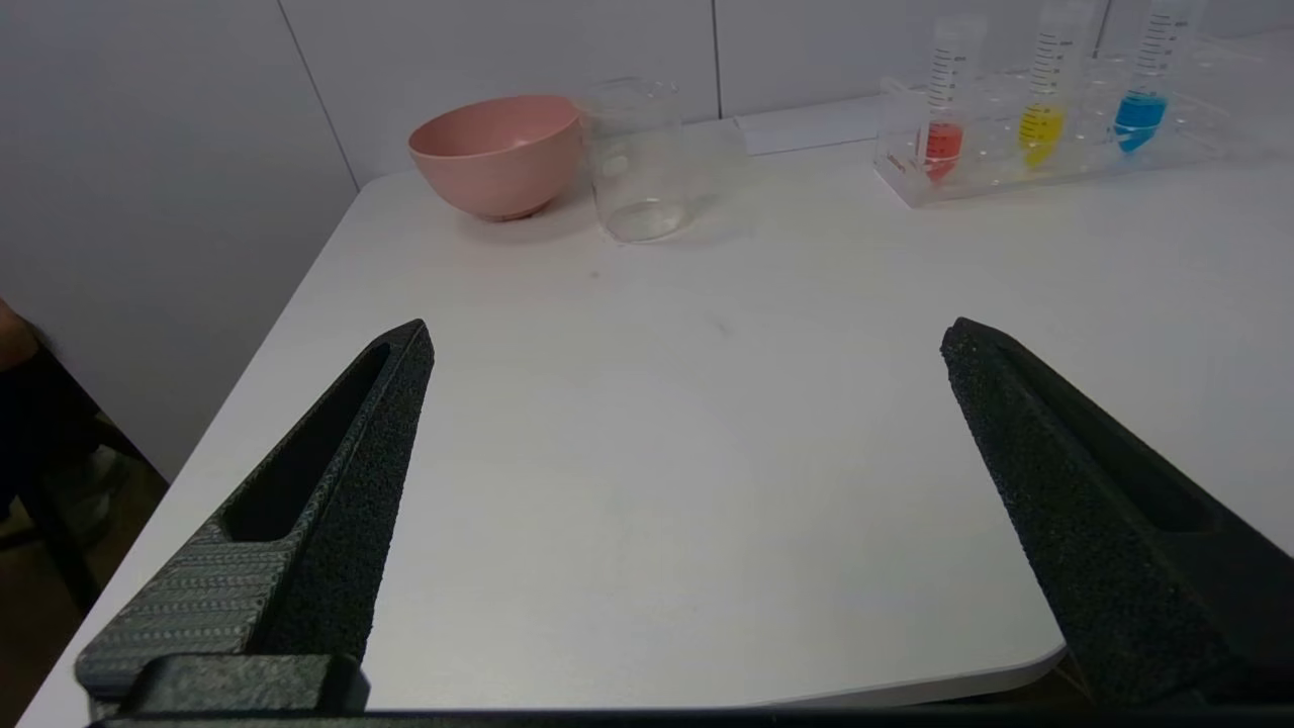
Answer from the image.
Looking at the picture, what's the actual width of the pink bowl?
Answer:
About 12.9 cm, judging by the image.
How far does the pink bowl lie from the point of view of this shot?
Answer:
It's roughly 50.1 cm from the lens.
